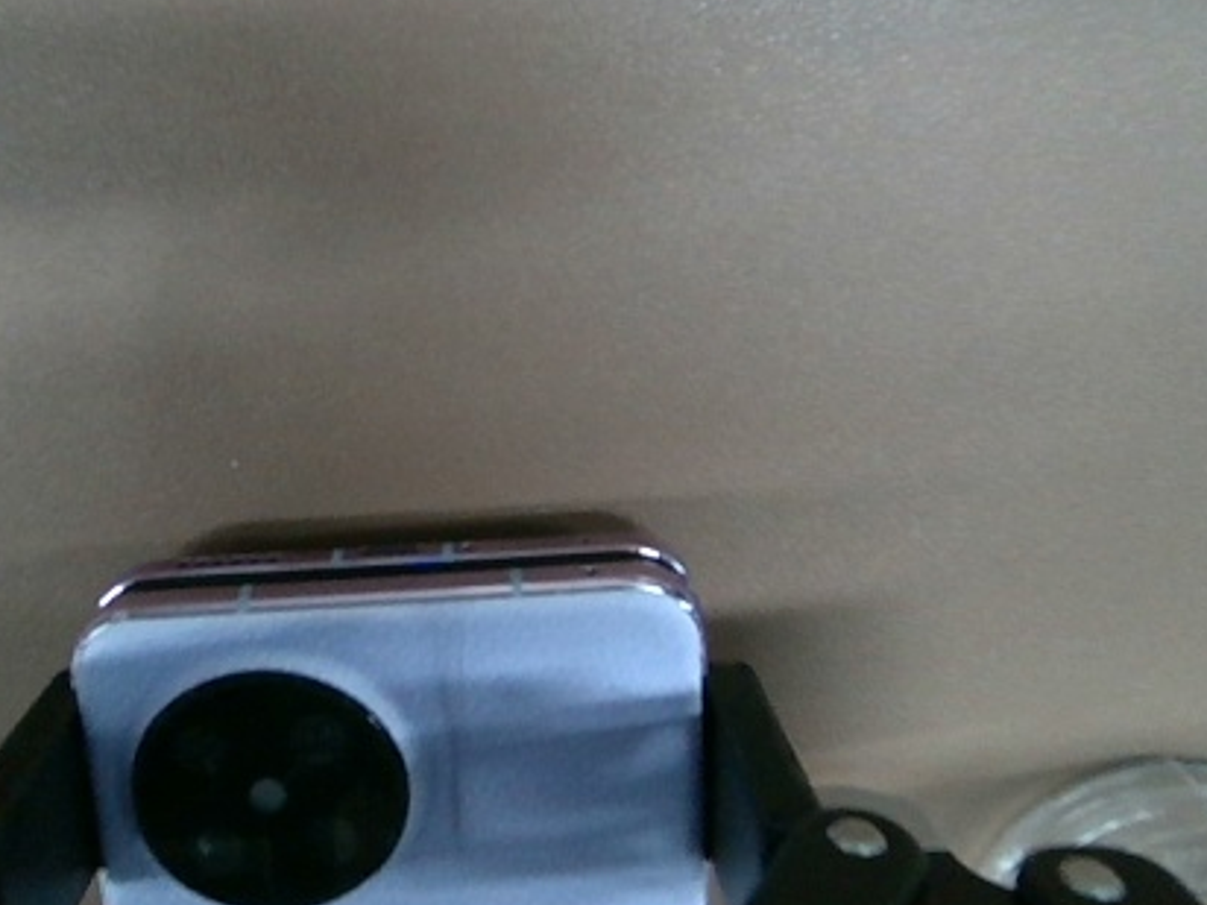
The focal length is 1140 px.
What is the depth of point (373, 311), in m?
0.139
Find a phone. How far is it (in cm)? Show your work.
Position in the image: (394, 762)
Edge pixels: (93, 760), (702, 753)
Apparent span = √((702 − 93)² + (760 − 753)²) = 609 px
True span ≈ 7.4 cm
Depth = focal length × true span ÷ apparent span = 1140 × 7.4 ÷ 609 = 13.9 cm
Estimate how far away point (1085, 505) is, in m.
0.147
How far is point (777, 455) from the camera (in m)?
0.144
